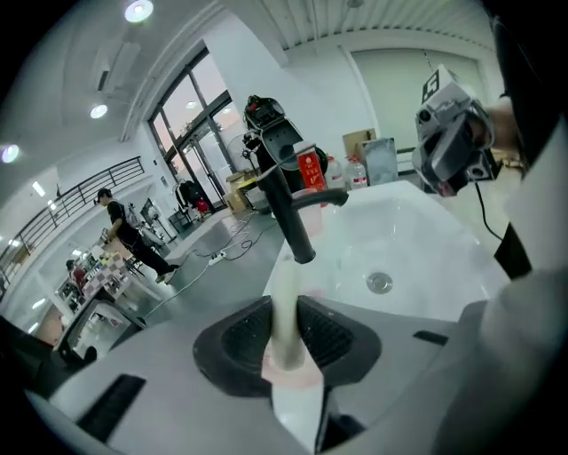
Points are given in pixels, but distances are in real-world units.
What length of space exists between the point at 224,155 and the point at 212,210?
1.837 m

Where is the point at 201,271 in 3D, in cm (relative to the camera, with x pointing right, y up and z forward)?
(-98.5, -50.8, 142.3)

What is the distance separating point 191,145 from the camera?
3057mm

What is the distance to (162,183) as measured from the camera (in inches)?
147.35

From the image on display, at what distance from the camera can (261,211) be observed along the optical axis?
6.975ft

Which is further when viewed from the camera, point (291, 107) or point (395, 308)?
point (291, 107)

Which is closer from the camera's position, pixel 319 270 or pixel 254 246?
pixel 319 270

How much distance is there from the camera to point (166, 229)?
411.2 cm

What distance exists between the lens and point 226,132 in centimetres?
271.5

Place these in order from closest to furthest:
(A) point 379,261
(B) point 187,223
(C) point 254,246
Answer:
(A) point 379,261, (C) point 254,246, (B) point 187,223

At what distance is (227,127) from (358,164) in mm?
3004

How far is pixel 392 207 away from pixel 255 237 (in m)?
1.436

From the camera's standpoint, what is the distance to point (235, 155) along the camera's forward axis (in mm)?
2934

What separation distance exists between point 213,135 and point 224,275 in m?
3.504

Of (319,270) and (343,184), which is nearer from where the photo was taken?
(319,270)

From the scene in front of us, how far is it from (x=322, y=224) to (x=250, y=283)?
87.3 centimetres

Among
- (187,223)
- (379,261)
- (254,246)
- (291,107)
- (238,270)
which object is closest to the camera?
(379,261)

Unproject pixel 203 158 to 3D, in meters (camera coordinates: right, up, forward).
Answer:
(-2.263, 2.008, 3.233)

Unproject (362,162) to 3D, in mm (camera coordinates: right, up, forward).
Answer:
(1277, 1080, 1847)

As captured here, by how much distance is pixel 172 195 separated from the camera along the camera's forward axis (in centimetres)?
389.0

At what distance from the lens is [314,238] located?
1.021 feet

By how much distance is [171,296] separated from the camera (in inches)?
48.02

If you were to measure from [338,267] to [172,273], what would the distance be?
2337 mm
